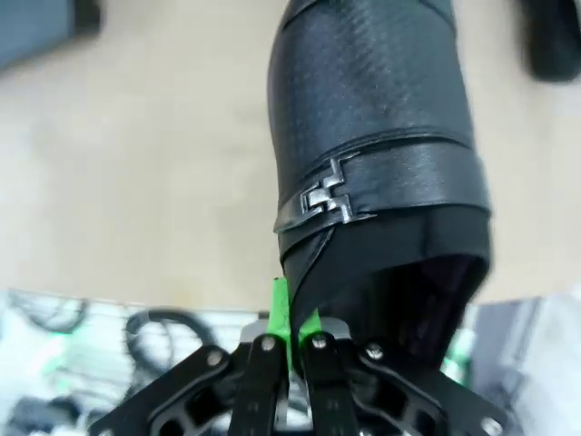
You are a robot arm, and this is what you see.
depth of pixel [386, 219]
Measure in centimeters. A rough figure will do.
9 centimeters
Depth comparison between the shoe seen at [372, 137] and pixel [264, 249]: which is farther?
Pixel [264, 249]
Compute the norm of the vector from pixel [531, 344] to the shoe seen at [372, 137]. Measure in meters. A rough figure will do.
1.94 meters
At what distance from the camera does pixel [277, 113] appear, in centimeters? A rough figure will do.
12 centimeters
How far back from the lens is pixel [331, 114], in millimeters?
105 millimeters
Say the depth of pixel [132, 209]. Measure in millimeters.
341 millimeters
